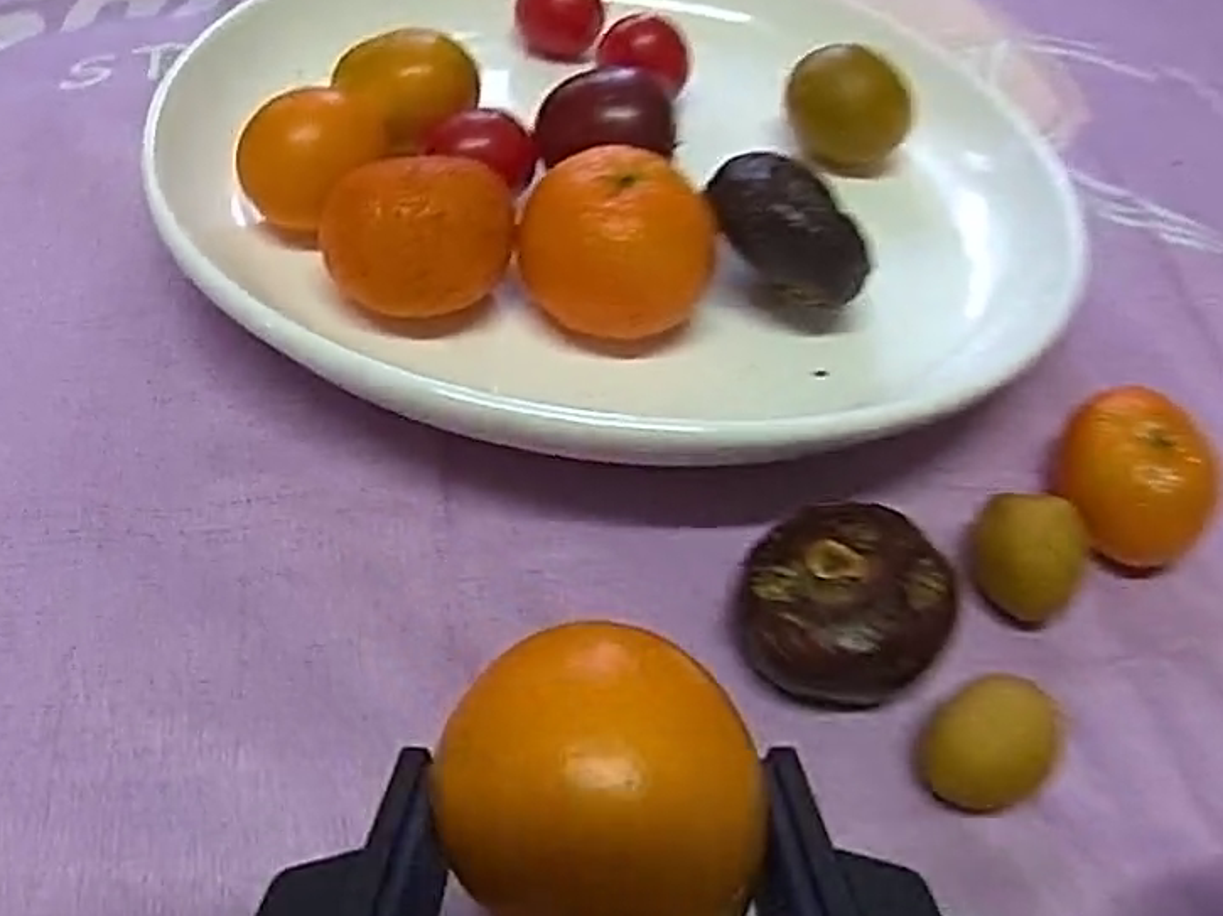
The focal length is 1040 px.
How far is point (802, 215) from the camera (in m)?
0.229
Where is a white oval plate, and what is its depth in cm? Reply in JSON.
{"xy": [969, 218], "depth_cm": 28.6}
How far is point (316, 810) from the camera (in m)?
0.170
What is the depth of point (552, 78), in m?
0.317
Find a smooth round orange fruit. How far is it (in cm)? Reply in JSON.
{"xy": [417, 240], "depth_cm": 21.2}
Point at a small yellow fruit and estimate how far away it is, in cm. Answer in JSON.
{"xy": [989, 751], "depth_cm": 17.1}
